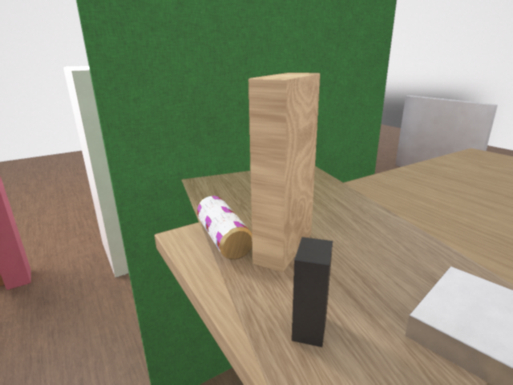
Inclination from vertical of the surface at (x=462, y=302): 90 degrees
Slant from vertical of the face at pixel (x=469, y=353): 0 degrees
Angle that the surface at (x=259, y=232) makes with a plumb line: 0 degrees
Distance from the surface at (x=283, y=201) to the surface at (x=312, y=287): 0.131 meters
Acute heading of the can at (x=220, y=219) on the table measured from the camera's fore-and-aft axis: 24 degrees
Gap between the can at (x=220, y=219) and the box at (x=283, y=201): 0.009 meters
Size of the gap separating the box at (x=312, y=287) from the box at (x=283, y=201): 0.079 meters
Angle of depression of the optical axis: 23 degrees
